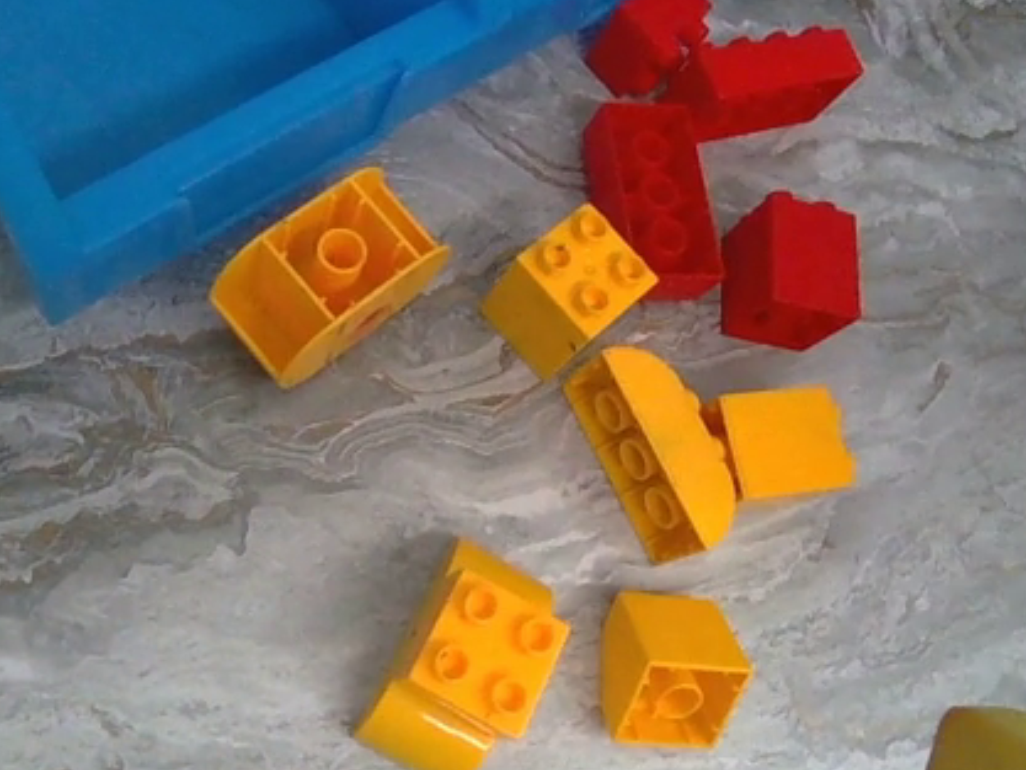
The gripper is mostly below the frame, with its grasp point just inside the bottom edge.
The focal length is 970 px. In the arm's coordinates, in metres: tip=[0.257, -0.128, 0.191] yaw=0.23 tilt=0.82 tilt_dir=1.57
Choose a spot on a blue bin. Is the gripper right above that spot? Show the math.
Blue bin: at (143, 23)
Spot straight below the gripper: (285, 756)
Offset right in the picture ≈ -0.055 m
Offset up in the picture ≈ 0.220 m
Picture right, in the arm's axes = (cos(yaw), sin(yaw)) = (cos(0.23), sin(0.23)) = (0.974, 0.228)
Picture up, in the arm's axes = (-sin(yaw), cos(yaw)) = (-0.228, 0.974)
Move = offset right × picture right + offset up × picture up = -0.055 × (0.974, 0.228) + 0.220 × (-0.228, 0.974) = (-0.104, 0.202) m
Target = tip + move = (0.257, -0.128) + (-0.104, 0.202) = (0.153, 0.074) m
Length of the move = √((-0.104)² + 0.202²) = 0.227 m
Lined up (within 0.02 m)? 0.227 ≥ 0.02, so no
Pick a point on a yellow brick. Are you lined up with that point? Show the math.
Yellow brick: at (579, 279)
Spot straight below the gripper: (285, 756)
Offset right in the picture ≈ 0.075 m
Offset up in the picture ≈ 0.129 m
Picture right, in the arm's axes = (cos(yaw), sin(yaw)) = (cos(0.23), sin(0.23)) = (0.974, 0.228)
Picture up, in the arm's axes = (-sin(yaw), cos(yaw)) = (-0.228, 0.974)
Move = offset right × picture right + offset up × picture up = 0.075 × (0.974, 0.228) + 0.129 × (-0.228, 0.974) = (0.044, 0.143) m
Target = tip + move = (0.257, -0.128) + (0.044, 0.143) = (0.301, 0.015) m
Length of the move = √(0.044² + 0.143²) = 0.150 m
Lined up (within 0.02 m)? 0.150 ≥ 0.02, so no
